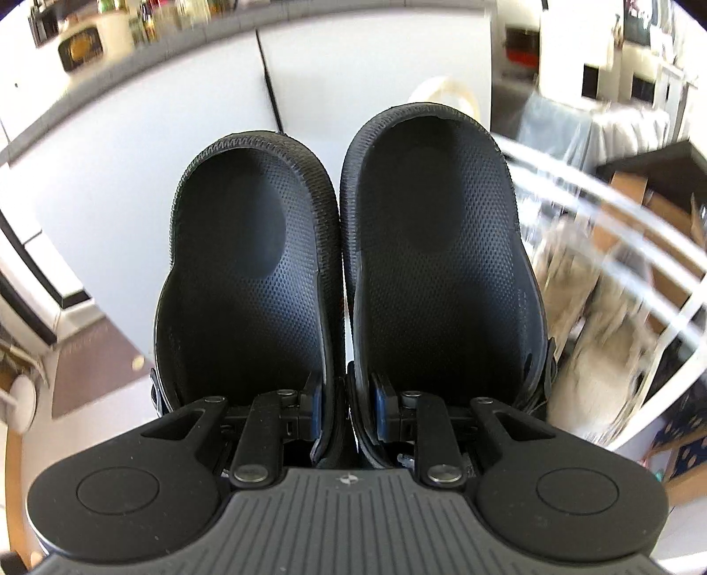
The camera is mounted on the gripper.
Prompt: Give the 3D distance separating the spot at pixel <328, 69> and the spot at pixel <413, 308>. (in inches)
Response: 23.6 inches or so.

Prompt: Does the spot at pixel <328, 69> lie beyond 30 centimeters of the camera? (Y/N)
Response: Y.

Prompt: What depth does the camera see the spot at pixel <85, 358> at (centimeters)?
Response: 137.7 centimeters.

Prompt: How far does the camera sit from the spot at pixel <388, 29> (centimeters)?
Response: It's about 52.7 centimeters away.

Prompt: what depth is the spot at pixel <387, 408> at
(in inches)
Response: Maybe 3.6 inches.

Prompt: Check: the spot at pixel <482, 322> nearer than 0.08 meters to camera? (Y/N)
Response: N.

